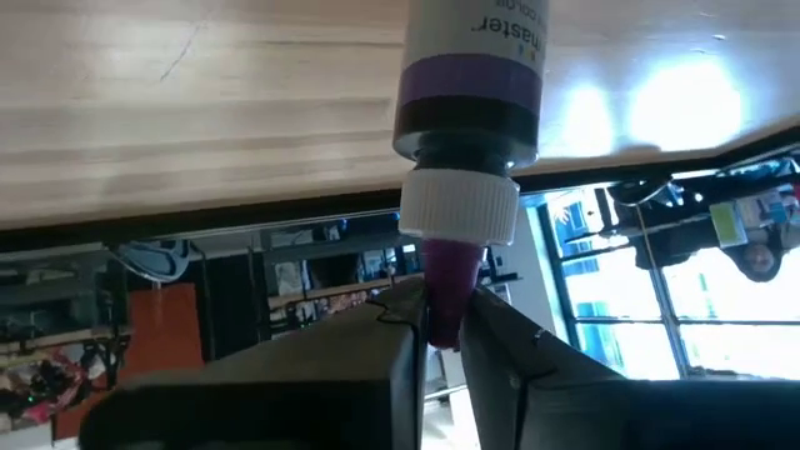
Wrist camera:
Is a finger opening of 0.028 m wide enough for the cap @ (459, 204)? True or false? Answer: true
For the purple-capped bottle @ (470, 80) to reach the cap @ (459, 204), which vertical direction in the image does it need to move? Answer: down
